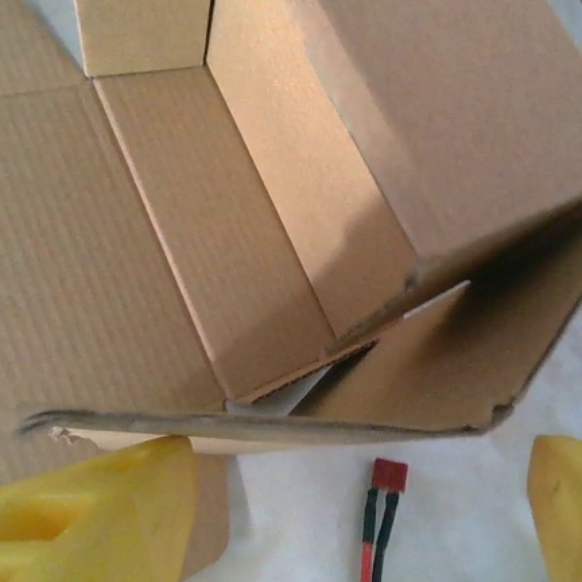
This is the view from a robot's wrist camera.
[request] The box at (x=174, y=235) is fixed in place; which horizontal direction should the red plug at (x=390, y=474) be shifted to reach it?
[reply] Left
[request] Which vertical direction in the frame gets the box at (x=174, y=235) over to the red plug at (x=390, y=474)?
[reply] Down
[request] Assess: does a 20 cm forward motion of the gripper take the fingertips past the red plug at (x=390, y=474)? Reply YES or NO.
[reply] YES
